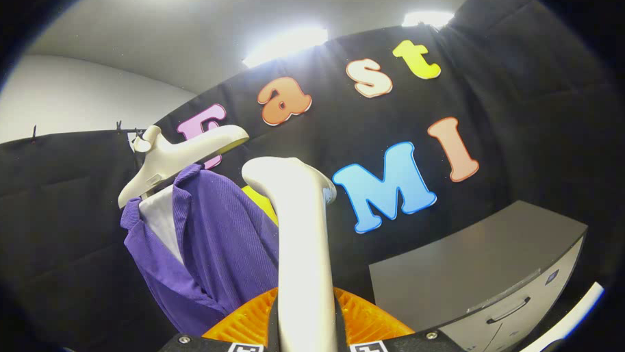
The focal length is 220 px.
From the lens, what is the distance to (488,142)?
2.617 feet

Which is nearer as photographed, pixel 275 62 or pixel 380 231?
pixel 380 231

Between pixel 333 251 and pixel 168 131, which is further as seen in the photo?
pixel 168 131

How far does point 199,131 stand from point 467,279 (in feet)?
3.750

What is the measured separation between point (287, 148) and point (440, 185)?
0.660 meters

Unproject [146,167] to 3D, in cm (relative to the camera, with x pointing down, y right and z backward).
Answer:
(-3.0, -36.7, -40.2)

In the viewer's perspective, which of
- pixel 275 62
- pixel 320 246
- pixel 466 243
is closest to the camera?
pixel 320 246

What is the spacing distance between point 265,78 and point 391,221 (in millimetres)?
911

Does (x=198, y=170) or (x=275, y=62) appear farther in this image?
(x=275, y=62)

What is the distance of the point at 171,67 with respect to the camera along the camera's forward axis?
210.3 cm

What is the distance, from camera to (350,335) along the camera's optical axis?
0.073m

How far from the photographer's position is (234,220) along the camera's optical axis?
0.343 metres

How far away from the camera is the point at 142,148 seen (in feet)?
1.225

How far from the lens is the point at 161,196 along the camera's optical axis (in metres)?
0.367

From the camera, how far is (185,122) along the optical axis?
94.6cm

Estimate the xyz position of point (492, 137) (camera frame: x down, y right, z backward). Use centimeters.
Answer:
(-22.6, 84.8, -79.2)

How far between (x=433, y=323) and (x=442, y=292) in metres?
0.089

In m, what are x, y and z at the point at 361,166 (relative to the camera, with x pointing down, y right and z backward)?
(-0.046, 0.193, -0.867)

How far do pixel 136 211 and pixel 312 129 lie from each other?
2.381 feet

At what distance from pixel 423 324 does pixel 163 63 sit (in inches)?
126.55

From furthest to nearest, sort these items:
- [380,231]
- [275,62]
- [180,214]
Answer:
[275,62] → [380,231] → [180,214]

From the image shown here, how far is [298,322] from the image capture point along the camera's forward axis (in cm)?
8.6

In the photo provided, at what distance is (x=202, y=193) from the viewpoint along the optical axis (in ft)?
1.144
